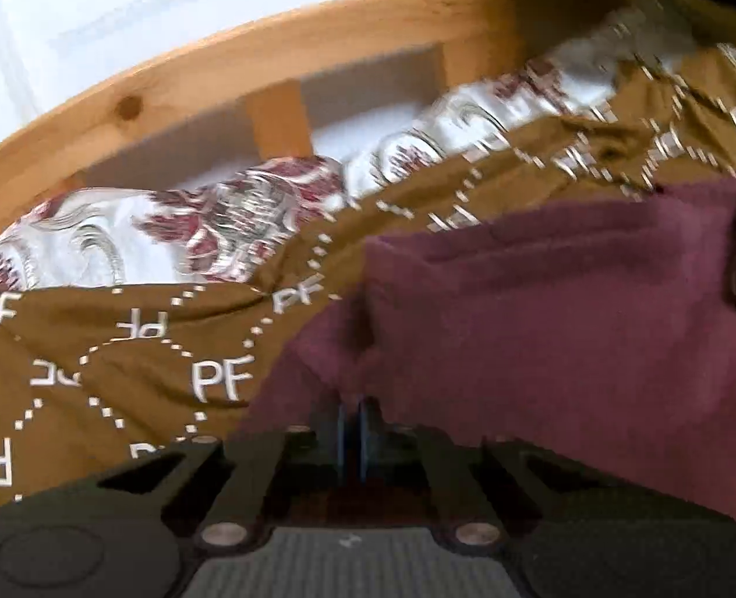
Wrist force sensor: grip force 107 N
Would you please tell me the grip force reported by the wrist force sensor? 107 N
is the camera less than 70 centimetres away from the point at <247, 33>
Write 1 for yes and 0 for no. 1
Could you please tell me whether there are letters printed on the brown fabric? Yes, there are.
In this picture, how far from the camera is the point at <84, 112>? 25.6 centimetres.
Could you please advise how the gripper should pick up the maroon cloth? Pinch a raised fold gently and lift slowly so the fabric doesn't snag or stretch.
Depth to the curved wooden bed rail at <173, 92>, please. Looks like 28.1 centimetres.
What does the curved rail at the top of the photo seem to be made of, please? Light-coloured wood
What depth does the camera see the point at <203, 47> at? 27.3 centimetres or so.
